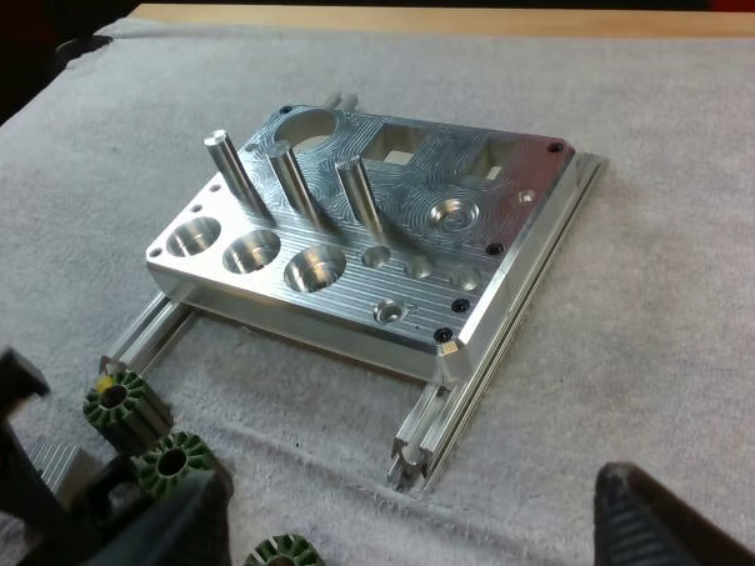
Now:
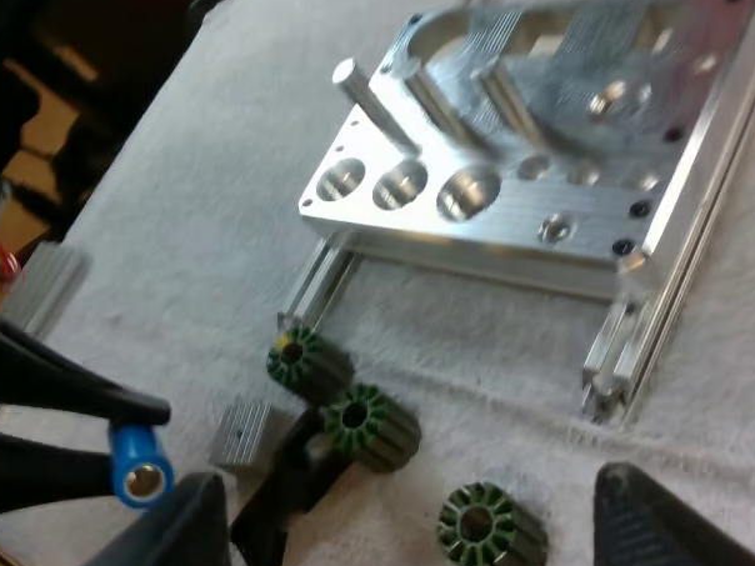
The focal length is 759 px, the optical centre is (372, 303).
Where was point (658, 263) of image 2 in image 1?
[468, 353]
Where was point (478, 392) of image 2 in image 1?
[295, 455]
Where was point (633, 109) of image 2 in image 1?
[464, 222]
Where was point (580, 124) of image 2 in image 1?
[420, 226]
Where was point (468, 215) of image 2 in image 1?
[311, 289]
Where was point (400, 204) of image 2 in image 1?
[248, 269]
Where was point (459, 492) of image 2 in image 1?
[267, 543]
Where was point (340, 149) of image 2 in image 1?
[197, 208]
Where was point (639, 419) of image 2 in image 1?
[435, 490]
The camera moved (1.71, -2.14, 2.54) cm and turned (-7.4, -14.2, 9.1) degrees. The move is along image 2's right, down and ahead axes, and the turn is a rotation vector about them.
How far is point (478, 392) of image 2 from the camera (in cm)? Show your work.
Match in image 1: (295, 455)
Lens distortion: small
Without the rotation = (295, 455) rotated by (7.4, 14.2, -9.1) degrees = (501, 351)
Disparity in y = 351 − 392 = -41 px
Pixels from centre = 351 − 303 = 48 px
Depth = (focal length × move down − pixels from centre × move ahead) ÷ disparity = (759 × (-2.14) − 48 × 2.54) ÷ (-41) = (-1624.26 − 121.92) ÷ (-41) = -1746.18 ÷ (-41) = 42.6 cm
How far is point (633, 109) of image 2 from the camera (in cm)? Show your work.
Match in image 1: (464, 222)
Lens distortion: small
Without the rotation = (464, 222) rotated by (7.4, 14.2, -9.1) degrees = (645, 82)
Disparity in y = 82 − 109 = -27 px
Pixels from centre = 82 − 303 = -221 px
Depth = (focal length × move down − pixels from centre × move ahead) ÷ disparity = (759 × (-2.14) − (-221) × 2.54) ÷ (-27) = (-1624.26 − (-561.34)) ÷ (-27) = -1062.92 ÷ (-27) = 39.4 cm
